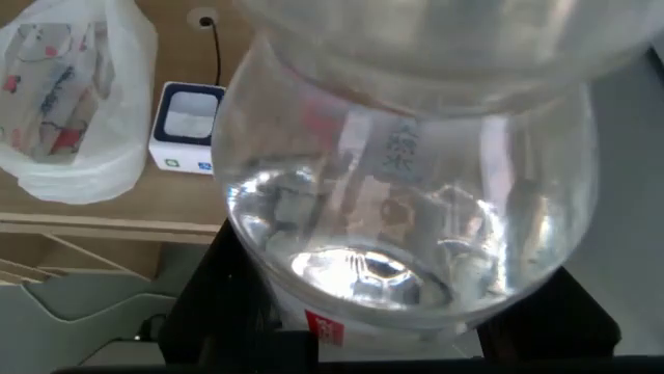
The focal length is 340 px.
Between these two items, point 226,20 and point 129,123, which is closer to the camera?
point 129,123

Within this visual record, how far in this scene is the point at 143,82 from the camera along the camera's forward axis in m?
0.467

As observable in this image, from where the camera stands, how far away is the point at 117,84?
0.490 metres

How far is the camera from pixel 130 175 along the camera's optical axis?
1.436ft

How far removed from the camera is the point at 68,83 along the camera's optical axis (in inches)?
20.68

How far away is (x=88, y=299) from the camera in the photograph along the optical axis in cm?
105.7

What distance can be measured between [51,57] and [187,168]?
11.69 inches

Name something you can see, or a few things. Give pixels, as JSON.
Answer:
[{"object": "bottle", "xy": [415, 177]}]

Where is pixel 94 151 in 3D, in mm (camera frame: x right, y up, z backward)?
(-292, 40, -416)

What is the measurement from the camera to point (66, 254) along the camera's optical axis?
0.993 m

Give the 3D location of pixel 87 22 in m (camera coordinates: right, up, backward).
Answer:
(-0.384, 0.255, -0.531)

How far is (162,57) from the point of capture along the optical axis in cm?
58.8

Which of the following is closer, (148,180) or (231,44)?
(148,180)

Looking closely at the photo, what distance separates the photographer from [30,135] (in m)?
0.473

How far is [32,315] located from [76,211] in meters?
0.870

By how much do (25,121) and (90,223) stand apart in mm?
177

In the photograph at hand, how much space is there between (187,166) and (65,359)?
37.60 inches
